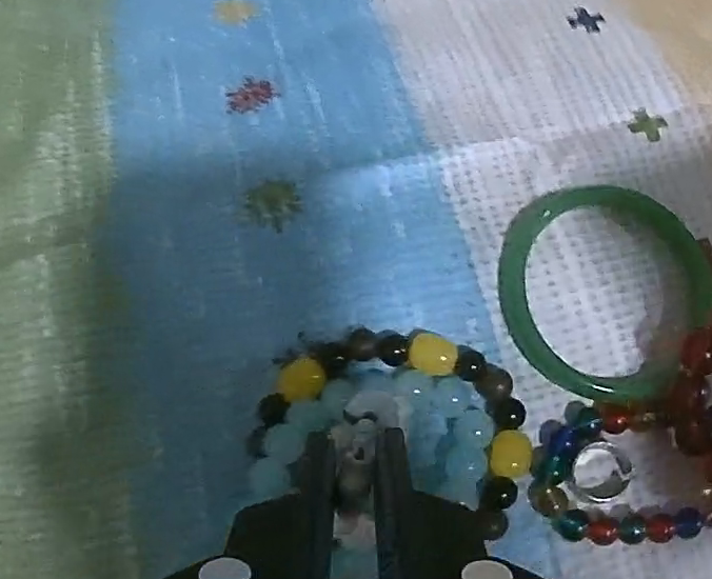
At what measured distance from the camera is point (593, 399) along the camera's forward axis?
185mm

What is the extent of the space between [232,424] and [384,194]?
91mm

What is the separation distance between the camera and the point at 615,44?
0.245 metres

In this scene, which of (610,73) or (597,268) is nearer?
(597,268)

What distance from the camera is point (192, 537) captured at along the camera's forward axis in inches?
6.73

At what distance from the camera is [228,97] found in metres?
0.241

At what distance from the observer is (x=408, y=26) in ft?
0.830

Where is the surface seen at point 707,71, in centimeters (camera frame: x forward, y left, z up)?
(23.9, -15.2, 9.5)

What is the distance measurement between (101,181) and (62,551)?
0.132m

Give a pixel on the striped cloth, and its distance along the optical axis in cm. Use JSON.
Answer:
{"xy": [235, 44], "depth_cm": 25.4}

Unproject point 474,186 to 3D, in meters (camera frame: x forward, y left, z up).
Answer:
(0.217, -0.041, 0.035)

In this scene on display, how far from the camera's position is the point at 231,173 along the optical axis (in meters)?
0.225

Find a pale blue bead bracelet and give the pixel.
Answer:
(452, 432)

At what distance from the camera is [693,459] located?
0.175 m

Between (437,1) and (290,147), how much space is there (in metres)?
0.099

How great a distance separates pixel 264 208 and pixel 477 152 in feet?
0.253

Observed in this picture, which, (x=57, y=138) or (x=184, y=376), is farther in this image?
(x=57, y=138)

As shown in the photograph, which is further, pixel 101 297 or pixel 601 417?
pixel 101 297

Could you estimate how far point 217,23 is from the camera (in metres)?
0.260
